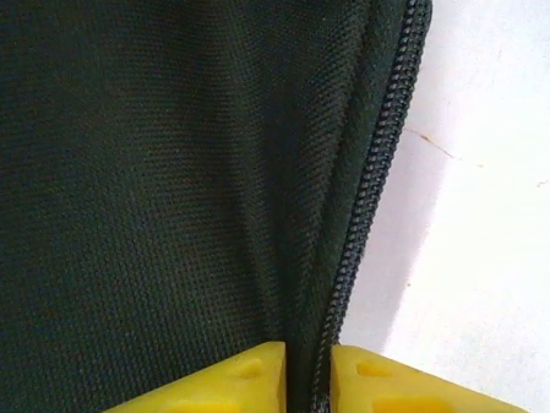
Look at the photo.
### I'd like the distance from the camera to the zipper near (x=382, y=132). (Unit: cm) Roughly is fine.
About 10 cm from the camera.

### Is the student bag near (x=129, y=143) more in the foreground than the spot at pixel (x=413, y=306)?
Yes

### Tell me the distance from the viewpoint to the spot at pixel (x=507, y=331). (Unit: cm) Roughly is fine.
About 16 cm from the camera.

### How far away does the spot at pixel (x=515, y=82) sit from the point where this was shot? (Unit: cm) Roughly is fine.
Its depth is about 17 cm.

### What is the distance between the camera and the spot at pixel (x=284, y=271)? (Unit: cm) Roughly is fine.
The camera is 12 cm from the spot at pixel (x=284, y=271).

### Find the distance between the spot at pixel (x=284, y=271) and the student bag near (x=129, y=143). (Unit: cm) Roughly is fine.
Roughly 5 cm.

